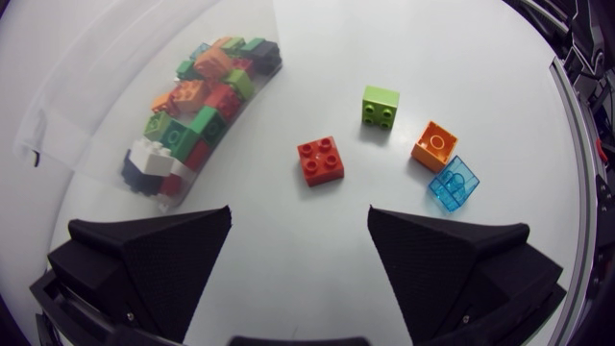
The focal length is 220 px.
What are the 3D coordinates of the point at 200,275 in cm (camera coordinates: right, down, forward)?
(-3.9, 4.7, 7.1)

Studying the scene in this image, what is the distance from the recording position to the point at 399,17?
0.285 metres

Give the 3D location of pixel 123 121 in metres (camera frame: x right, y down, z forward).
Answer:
(-0.125, -0.025, 0.117)

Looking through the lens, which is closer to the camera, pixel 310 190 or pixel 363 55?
pixel 310 190

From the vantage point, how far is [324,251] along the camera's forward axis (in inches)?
6.21

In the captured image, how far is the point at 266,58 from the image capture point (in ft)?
0.770

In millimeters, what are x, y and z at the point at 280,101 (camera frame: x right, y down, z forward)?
(-21, -62, 239)

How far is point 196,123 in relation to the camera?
18.9 centimetres

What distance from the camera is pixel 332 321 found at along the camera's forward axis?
0.425 ft

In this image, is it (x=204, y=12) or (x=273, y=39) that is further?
(x=273, y=39)

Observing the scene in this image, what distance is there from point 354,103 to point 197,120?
0.517ft

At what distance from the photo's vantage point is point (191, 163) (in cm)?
20.1

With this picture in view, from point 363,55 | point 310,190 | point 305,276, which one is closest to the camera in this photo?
point 305,276

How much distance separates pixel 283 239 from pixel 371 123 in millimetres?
130

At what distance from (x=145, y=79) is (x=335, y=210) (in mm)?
178

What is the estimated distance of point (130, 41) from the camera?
0.091 meters

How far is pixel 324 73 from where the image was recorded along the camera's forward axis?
0.809ft

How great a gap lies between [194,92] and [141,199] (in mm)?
161

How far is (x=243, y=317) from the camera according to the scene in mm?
142

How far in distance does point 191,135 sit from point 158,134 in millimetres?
38

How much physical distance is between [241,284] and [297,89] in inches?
8.18

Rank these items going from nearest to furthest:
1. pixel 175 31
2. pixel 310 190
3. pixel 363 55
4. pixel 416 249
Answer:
pixel 416 249 → pixel 175 31 → pixel 310 190 → pixel 363 55

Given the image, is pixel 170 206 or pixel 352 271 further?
pixel 170 206
